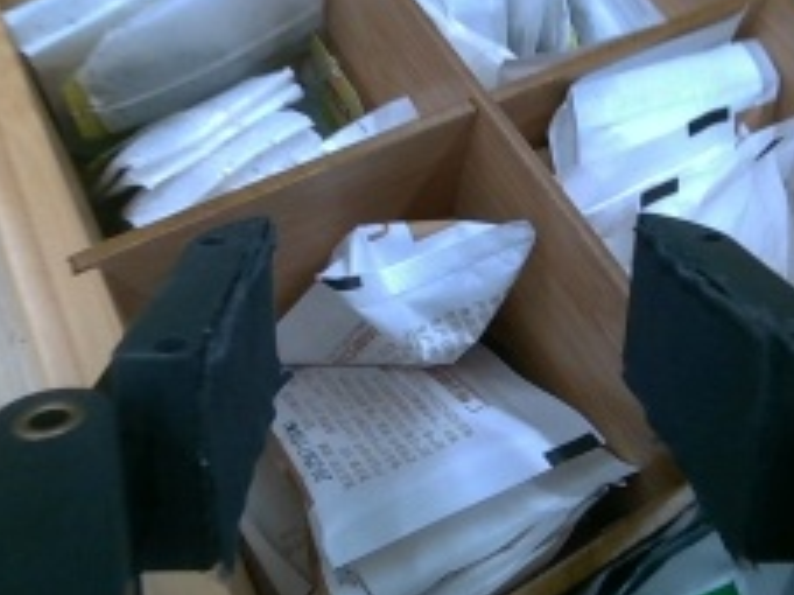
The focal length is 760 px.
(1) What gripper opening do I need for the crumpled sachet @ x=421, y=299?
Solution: about 3.5 cm
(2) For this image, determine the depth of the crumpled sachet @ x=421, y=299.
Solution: about 13.1 cm
